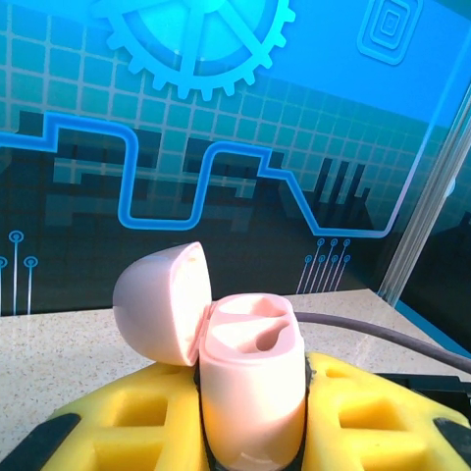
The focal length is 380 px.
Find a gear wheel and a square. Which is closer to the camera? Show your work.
Gear wheel: at (194, 82), depth ~ 53.5 cm
Square: at (64, 61), depth ~ 45.3 cm
Compare the depths: 45.3 < 53.5
Answer: square
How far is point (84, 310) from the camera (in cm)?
59.8
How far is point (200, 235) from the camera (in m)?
0.647
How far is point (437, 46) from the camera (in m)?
0.700
